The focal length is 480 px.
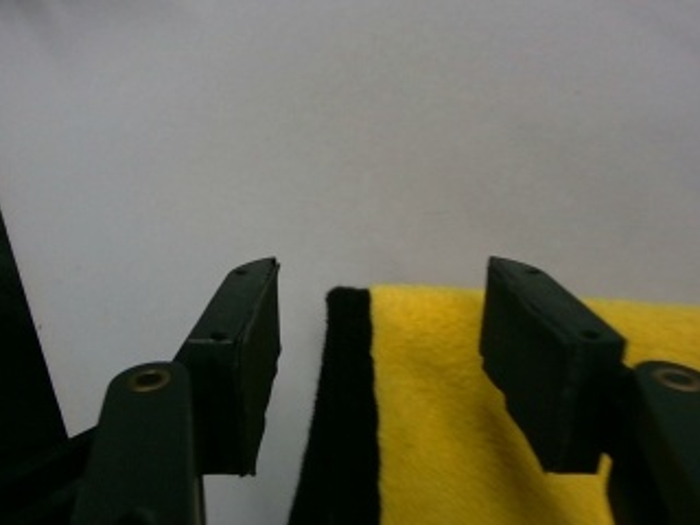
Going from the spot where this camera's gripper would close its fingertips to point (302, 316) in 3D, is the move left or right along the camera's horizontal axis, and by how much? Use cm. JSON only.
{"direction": "left", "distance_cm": 2.2}

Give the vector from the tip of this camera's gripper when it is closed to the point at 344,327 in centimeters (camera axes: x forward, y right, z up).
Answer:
(1.4, -0.8, -0.9)

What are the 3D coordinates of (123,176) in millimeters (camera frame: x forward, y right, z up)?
(188, -91, 35)

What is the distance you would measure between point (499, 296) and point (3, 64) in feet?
0.88

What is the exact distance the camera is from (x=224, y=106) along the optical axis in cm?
20.1

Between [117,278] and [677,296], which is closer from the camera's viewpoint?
[677,296]

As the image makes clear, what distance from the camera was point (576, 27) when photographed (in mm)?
201

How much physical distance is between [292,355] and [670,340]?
10.1 cm

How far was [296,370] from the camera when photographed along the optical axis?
143mm

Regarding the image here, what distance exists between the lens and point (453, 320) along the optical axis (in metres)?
0.12

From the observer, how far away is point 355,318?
12.8cm

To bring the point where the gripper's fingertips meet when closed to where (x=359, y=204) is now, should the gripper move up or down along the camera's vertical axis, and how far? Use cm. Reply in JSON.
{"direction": "up", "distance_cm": 2.9}

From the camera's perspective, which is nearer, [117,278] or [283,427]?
[283,427]

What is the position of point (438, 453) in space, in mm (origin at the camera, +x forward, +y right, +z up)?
(100, 19, -41)

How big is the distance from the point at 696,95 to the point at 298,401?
0.18 metres

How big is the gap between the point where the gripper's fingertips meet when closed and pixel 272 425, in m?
0.05

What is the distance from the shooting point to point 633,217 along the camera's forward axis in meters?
0.16

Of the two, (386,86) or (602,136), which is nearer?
(602,136)

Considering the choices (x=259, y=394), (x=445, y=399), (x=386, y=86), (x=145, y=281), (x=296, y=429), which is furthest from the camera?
(x=386, y=86)

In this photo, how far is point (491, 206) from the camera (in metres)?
0.16

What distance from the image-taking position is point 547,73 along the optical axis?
190 mm

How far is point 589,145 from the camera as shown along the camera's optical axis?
0.17 meters

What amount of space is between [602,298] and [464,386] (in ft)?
0.20

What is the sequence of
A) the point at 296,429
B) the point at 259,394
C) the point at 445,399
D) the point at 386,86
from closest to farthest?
the point at 259,394
the point at 445,399
the point at 296,429
the point at 386,86

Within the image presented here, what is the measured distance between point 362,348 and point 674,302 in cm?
9.6

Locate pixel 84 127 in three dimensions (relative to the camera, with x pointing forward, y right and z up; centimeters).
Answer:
(20.4, -11.6, 5.9)
